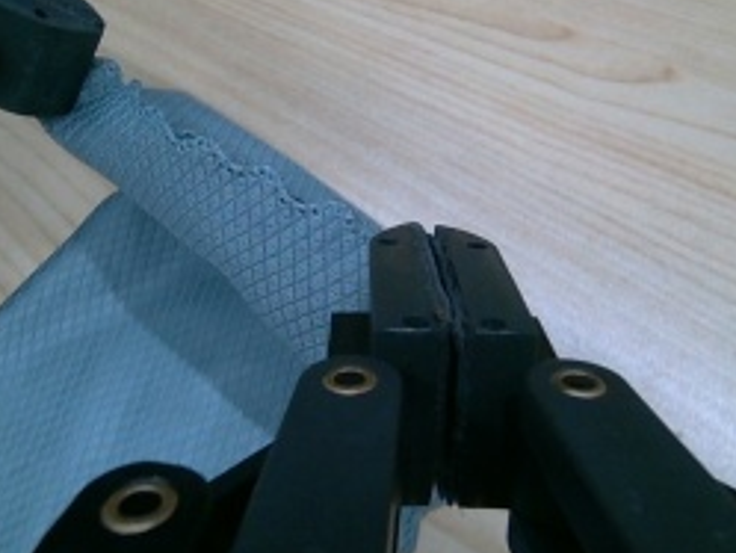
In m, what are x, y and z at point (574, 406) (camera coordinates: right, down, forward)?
(0.022, 0.013, 0.067)

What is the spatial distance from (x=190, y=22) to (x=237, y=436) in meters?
0.15

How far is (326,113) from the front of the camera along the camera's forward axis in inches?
7.75

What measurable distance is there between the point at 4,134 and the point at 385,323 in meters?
0.19

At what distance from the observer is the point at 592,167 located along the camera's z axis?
0.17 metres

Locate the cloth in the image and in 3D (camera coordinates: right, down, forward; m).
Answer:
[48, 439], at (-0.079, 0.040, 0.160)

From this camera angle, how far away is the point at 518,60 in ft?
0.64

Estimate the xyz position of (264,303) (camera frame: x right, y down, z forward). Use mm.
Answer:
(-16, 4, 103)

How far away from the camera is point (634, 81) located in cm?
18.6

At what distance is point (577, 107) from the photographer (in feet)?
0.60

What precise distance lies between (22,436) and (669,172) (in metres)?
0.18

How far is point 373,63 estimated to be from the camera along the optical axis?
20.4 cm

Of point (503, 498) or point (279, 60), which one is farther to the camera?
point (279, 60)

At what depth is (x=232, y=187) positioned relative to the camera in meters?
0.11

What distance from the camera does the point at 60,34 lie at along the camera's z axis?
123 millimetres

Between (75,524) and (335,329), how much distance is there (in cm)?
3.9

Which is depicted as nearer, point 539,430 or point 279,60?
point 539,430

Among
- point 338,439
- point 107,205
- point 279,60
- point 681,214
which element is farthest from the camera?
point 279,60
